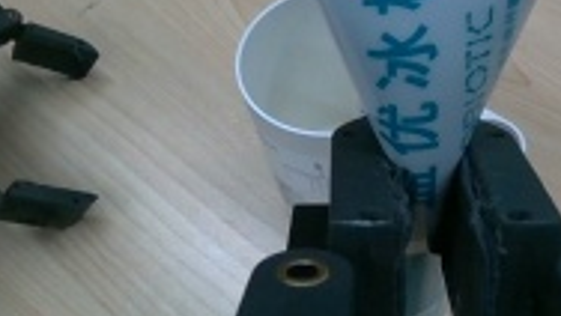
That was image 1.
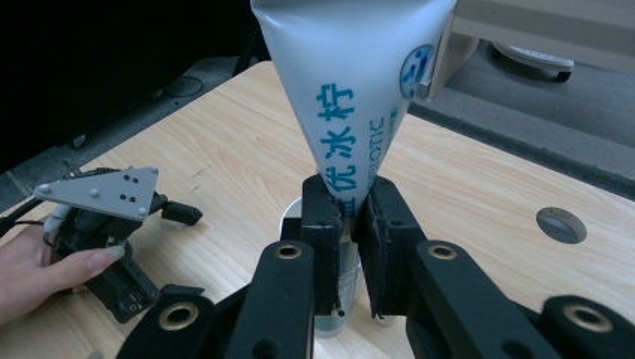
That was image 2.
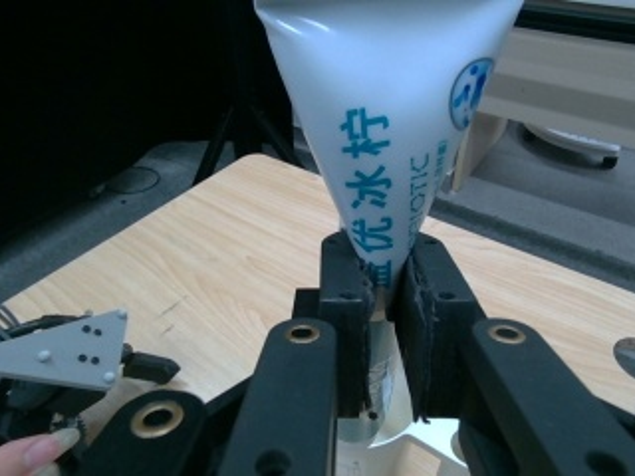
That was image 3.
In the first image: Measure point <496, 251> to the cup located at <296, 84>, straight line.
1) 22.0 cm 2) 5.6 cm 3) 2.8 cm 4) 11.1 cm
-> 1)
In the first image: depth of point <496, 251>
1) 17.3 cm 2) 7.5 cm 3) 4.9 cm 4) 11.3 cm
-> 2)
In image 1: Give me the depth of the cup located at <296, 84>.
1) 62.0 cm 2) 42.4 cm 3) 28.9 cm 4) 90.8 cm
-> 3)
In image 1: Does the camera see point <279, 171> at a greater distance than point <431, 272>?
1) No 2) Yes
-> 2)
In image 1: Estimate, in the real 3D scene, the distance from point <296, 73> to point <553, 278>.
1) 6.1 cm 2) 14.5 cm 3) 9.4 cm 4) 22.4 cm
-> 4)
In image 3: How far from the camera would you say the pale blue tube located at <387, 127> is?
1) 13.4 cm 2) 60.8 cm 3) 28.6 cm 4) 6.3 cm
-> 4)
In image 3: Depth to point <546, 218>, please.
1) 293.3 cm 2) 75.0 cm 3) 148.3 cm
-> 3)
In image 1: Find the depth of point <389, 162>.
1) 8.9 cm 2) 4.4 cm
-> 1)
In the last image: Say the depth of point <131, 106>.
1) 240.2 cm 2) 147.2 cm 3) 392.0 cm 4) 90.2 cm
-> 2)
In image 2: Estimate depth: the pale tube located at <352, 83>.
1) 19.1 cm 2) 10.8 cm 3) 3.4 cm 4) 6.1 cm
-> 4)
